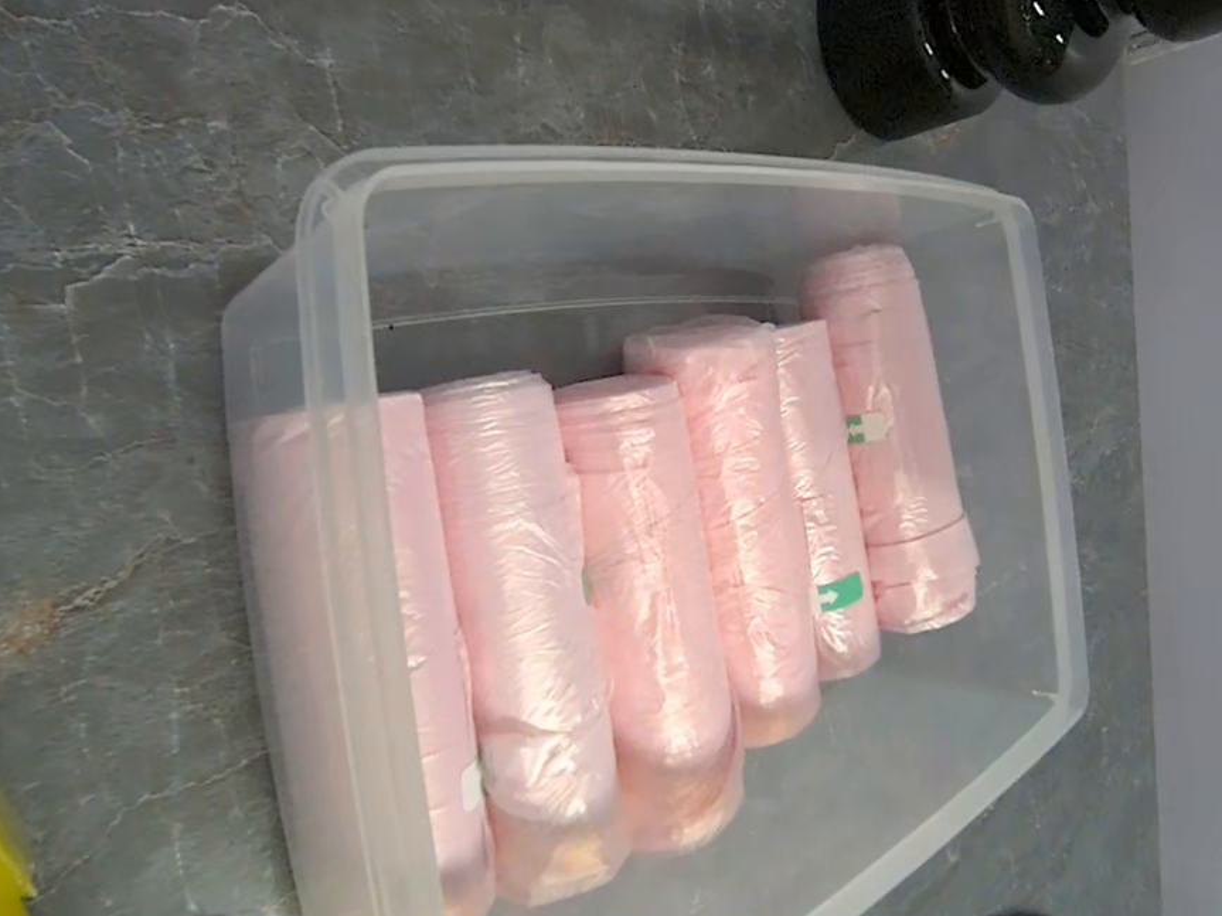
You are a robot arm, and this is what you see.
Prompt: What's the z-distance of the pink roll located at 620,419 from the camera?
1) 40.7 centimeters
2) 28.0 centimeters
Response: 2

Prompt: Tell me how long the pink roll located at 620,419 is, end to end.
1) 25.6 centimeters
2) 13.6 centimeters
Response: 2

